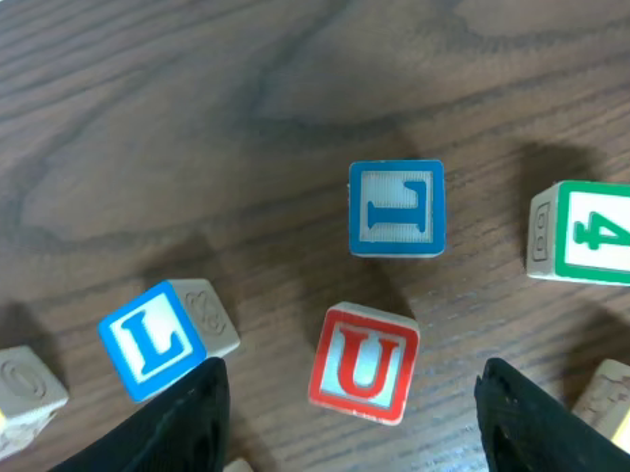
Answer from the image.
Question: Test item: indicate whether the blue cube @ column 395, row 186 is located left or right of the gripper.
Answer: Right.

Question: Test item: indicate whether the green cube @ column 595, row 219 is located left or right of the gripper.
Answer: Right.

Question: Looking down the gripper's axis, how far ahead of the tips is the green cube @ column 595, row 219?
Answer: 5.0 centimetres.

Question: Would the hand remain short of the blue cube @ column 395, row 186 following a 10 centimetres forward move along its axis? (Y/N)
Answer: N.

